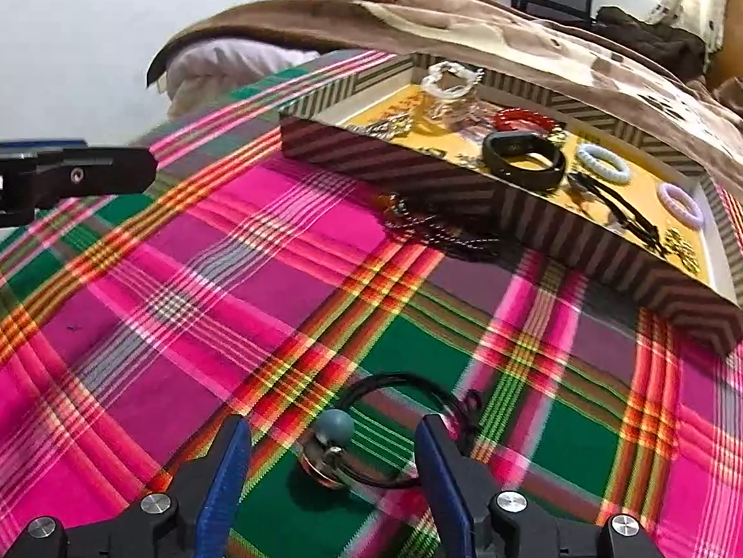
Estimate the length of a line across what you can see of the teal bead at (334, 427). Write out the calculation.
Actual size ≈ 1.3 cm
Edges: (315, 421), (352, 433)
Apparent size = √((352 − 315)² + (433 − 421)²) = 39 px
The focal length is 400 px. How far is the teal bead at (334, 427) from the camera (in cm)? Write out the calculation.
Depth = focal length × actual size ÷ apparent size = 400 × 1.3 ÷ 39 = 13.3 cm
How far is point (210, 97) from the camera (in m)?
0.622
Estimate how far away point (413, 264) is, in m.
0.193
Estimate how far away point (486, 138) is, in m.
0.242
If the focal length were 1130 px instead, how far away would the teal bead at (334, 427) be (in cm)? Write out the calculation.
Depth = focal length × actual size ÷ apparent size = 1130 × 1.3 ÷ 39 = 37.7 cm
